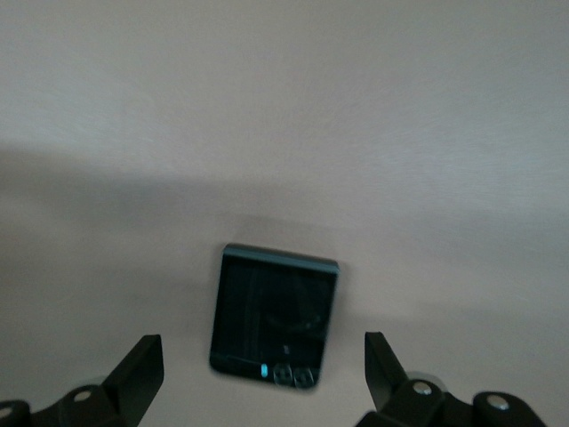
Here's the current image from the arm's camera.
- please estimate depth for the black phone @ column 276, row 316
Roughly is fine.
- about 20 centimeters
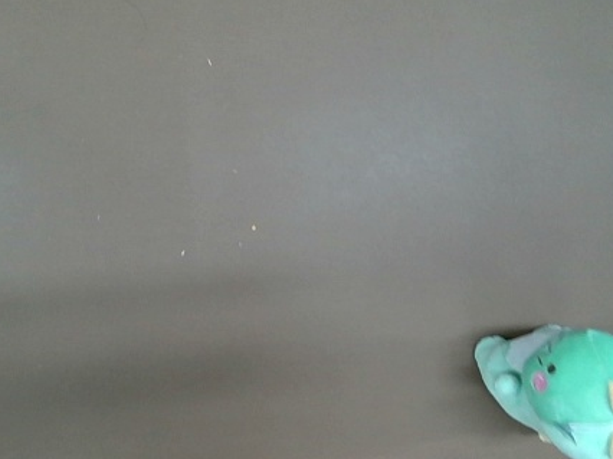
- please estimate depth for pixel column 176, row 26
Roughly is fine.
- about 60 centimeters
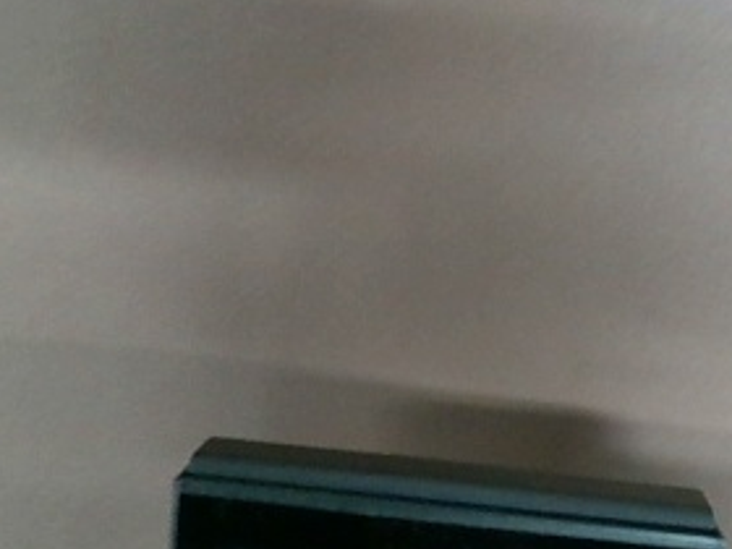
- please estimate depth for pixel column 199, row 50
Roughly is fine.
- about 15 centimeters
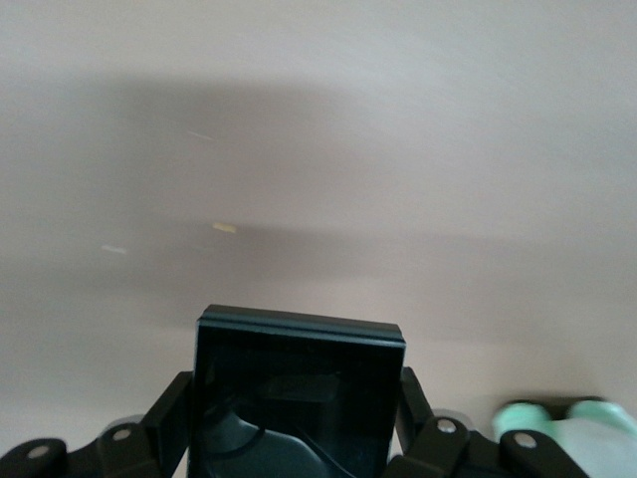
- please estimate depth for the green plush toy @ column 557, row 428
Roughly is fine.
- about 30 centimeters
